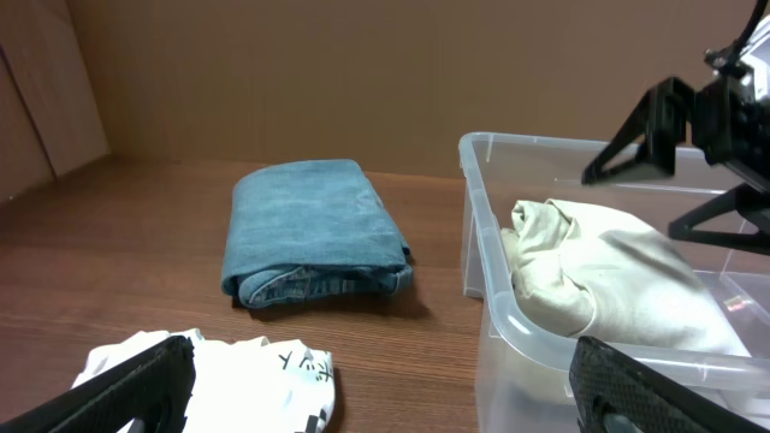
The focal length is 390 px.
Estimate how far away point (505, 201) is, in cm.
39.9
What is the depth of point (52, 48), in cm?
53.6
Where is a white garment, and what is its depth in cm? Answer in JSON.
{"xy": [262, 389], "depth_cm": 24.4}
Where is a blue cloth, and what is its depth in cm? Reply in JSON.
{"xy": [317, 244], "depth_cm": 35.4}
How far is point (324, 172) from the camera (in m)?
0.490
